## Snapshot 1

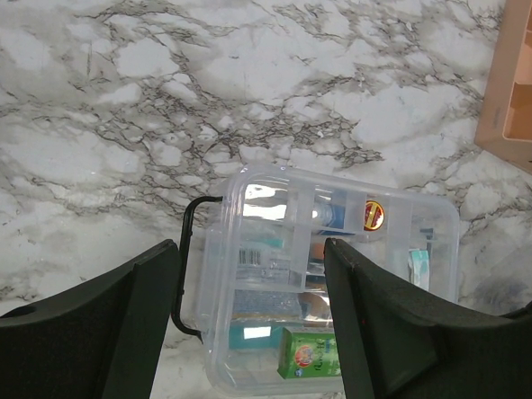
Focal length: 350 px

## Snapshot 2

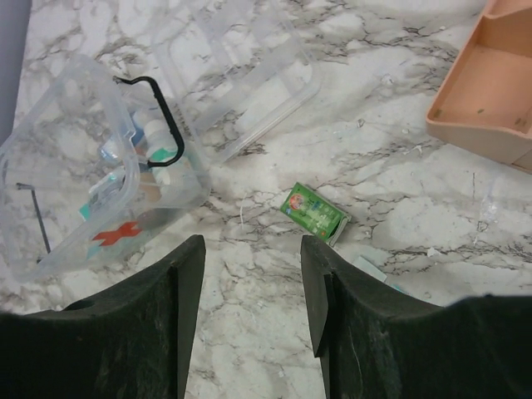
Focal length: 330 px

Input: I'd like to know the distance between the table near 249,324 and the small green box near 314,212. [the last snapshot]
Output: 0.147 m
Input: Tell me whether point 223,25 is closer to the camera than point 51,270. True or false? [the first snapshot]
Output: false
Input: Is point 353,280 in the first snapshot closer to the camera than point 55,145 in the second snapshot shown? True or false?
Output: true
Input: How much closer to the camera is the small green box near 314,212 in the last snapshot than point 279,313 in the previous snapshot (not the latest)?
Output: 0.048 m
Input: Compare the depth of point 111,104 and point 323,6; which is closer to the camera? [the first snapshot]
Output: point 111,104
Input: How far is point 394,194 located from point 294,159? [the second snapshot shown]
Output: 0.105 m
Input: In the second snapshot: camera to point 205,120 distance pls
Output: 0.398 m
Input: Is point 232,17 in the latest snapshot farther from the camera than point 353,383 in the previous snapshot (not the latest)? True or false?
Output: true
